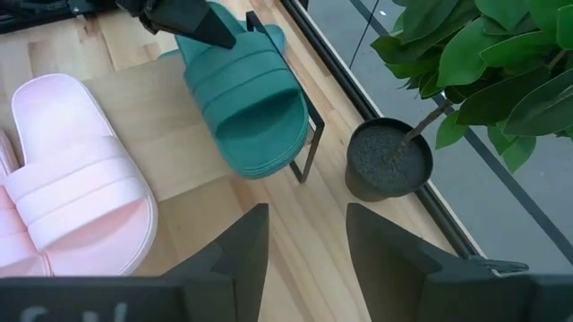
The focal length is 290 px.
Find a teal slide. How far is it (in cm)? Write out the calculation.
Position in the image: (245, 89)
Opposite edges: (198, 102), (291, 72)
Size in the image = sqrt((291 - 198)**2 + (102 - 72)**2) = 98 px
Physical size ~ 9.5 cm
Distance = focal length * physical size / size in the image = 290 * 9.5 / 98 = 28.1 cm
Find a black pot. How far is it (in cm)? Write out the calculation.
Position in the image: (380, 179)
Opposite edges: (347, 159), (432, 159)
Size in the image = 432 - 347 = 85 px
Physical size ~ 12.6 cm
Distance = focal length * physical size / size in the image = 290 * 12.6 / 85 = 43.0 cm
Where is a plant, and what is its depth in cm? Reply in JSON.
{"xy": [480, 50], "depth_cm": 14.1}
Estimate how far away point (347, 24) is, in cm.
206.6
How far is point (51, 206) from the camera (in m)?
0.243
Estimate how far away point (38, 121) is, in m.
0.301
